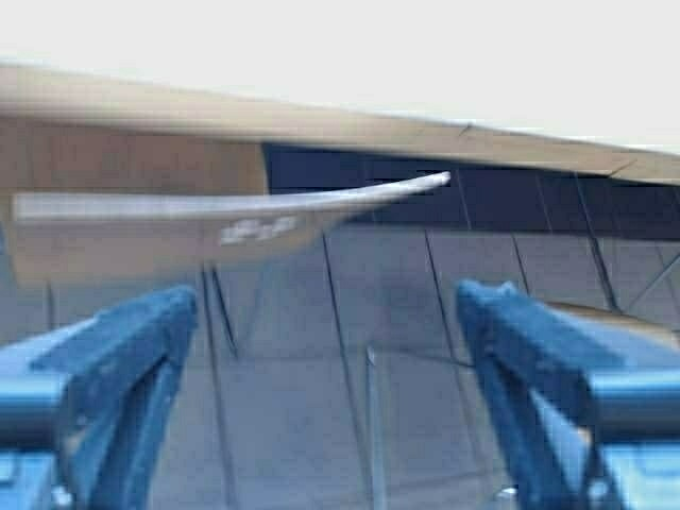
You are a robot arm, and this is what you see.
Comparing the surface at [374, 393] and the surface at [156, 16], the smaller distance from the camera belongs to the surface at [156, 16].
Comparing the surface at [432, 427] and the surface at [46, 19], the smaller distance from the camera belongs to the surface at [46, 19].
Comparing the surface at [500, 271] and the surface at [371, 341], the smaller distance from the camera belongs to the surface at [371, 341].
